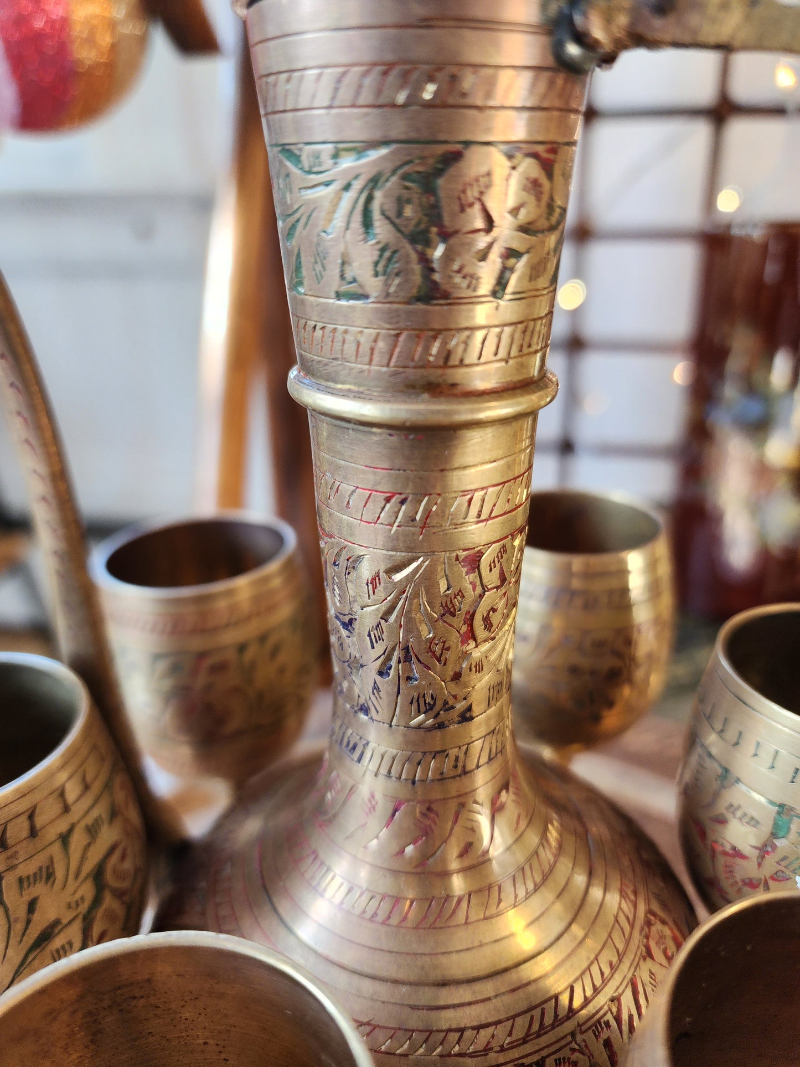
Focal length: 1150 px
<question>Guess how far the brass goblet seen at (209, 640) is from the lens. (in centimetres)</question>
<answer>22.6</answer>
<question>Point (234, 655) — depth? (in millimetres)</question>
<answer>228</answer>
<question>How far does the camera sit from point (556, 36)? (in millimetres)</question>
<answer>147</answer>
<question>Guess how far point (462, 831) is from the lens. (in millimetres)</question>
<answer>182</answer>
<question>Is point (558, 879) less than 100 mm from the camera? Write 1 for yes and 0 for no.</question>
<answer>0</answer>
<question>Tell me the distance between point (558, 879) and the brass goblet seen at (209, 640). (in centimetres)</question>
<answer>8.2</answer>
